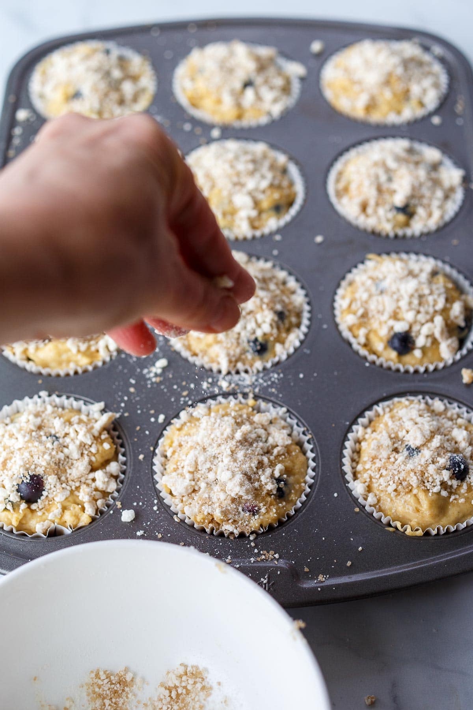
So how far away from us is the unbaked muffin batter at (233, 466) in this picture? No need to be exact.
around 400 mm
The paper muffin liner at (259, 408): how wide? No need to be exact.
around 70 mm
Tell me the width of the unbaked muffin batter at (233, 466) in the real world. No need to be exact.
around 62 mm
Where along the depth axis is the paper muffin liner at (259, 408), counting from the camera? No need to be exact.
around 429 mm
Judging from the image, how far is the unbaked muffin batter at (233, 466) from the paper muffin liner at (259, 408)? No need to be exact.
around 38 mm
